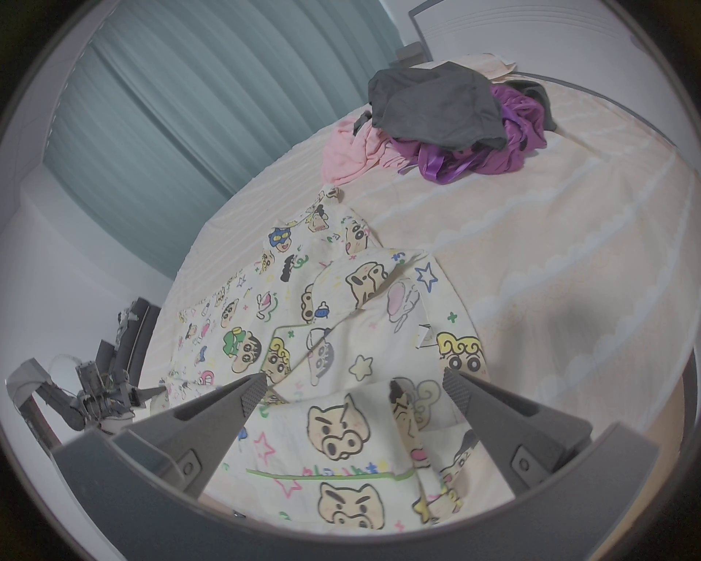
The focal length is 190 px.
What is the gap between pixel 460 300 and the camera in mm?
135

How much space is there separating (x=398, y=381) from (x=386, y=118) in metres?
0.33

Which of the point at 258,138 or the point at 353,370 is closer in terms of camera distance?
the point at 353,370

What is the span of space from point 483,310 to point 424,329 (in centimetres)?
4.8

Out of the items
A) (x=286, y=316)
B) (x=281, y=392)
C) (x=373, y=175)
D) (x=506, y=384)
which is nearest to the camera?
(x=506, y=384)

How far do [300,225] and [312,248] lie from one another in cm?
10.7

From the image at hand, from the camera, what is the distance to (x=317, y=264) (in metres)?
0.23

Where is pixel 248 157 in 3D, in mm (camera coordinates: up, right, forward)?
(937, -767, 1168)

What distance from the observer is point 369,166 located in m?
0.33

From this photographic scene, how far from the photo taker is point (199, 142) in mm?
975

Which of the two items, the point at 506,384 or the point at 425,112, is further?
the point at 425,112

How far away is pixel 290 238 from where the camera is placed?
303mm

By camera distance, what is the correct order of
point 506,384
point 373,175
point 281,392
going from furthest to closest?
point 373,175
point 281,392
point 506,384

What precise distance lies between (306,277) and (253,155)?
1.49m

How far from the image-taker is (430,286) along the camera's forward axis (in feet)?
0.49

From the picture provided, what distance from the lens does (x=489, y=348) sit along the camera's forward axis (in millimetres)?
108

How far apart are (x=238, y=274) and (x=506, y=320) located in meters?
0.41

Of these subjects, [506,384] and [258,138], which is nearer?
[506,384]

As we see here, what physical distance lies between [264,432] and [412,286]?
0.18 meters

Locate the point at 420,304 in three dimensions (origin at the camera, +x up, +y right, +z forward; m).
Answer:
(-0.019, 0.057, 0.146)

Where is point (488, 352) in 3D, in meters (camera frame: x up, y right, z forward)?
(-0.049, 0.096, 0.107)

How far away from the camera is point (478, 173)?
0.641 ft

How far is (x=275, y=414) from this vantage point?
0.13 metres
